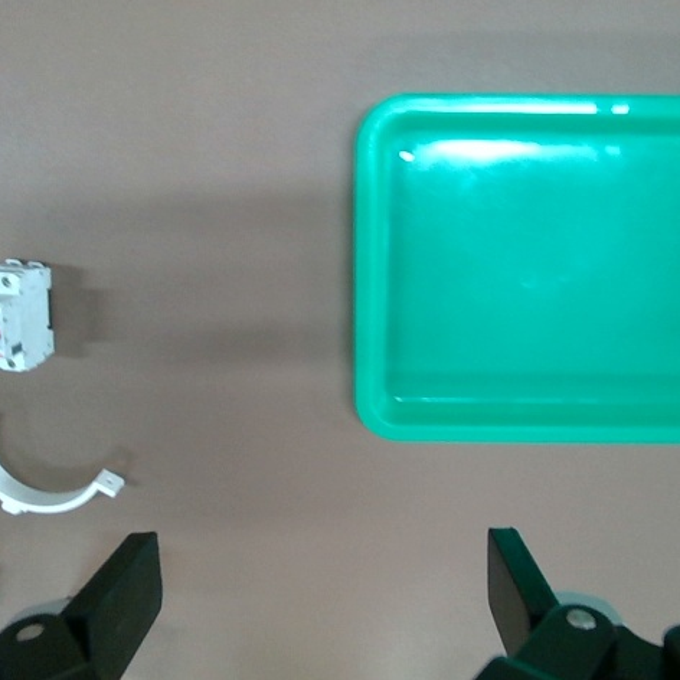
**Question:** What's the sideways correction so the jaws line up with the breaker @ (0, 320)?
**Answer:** Left by 24.3 centimetres.

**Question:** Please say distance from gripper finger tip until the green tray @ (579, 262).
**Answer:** Roughly 35.0 centimetres.

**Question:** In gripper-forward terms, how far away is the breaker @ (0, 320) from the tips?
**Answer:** Roughly 23.8 centimetres.

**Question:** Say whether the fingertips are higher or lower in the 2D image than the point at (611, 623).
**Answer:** Higher.

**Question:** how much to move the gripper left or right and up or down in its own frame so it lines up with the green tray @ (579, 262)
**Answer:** Right by 18.6 centimetres and up by 8.5 centimetres.

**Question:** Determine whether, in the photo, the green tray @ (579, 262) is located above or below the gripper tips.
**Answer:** Above.

